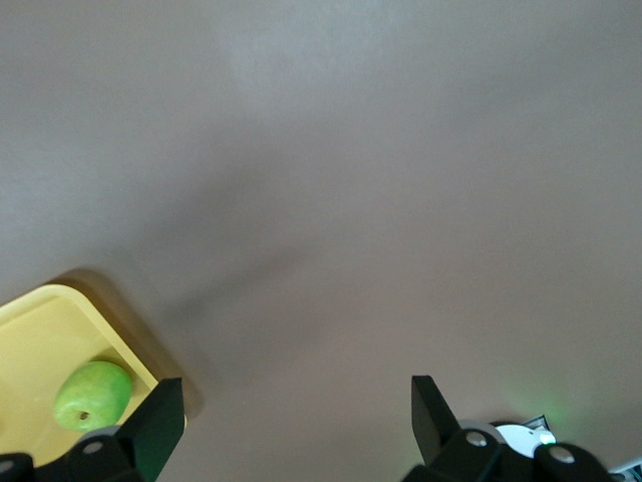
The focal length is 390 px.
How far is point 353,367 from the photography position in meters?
0.548

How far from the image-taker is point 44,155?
40.0 cm

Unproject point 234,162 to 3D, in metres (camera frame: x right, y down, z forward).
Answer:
(-0.098, -0.088, 0.425)

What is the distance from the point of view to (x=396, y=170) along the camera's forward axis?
448 mm

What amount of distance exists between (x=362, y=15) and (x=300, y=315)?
351 millimetres

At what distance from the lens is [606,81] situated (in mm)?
437

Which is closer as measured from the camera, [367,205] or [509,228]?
[367,205]

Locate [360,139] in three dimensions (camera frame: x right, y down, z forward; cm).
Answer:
(4.1, -11.5, 43.1)

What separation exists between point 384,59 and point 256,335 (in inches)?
14.37

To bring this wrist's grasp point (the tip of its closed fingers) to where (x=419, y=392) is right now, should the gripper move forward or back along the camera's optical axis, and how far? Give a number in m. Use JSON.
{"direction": "back", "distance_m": 0.029}

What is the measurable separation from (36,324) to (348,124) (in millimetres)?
440

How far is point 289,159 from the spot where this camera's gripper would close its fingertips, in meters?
0.308

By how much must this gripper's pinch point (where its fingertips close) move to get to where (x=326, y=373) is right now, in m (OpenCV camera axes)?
(0.015, 0.124, 0.383)

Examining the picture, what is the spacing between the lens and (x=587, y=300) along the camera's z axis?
0.551m

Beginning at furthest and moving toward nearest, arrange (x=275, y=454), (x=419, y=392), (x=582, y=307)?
(x=275, y=454), (x=582, y=307), (x=419, y=392)

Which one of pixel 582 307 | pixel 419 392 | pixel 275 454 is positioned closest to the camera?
pixel 419 392

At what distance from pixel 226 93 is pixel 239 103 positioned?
1.6 centimetres

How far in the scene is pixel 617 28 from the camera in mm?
417

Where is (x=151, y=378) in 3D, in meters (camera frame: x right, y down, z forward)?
(-0.214, 0.169, 0.481)

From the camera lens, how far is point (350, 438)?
600 millimetres

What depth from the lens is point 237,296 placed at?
486 mm

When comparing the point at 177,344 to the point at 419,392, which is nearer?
the point at 419,392

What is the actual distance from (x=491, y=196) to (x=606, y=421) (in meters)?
0.484

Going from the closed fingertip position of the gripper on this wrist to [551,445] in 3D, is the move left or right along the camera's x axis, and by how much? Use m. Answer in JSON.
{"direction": "right", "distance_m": 0.070}

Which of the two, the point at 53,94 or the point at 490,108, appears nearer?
the point at 53,94

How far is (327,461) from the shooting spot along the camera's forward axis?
61.4 centimetres

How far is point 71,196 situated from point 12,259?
0.107 meters
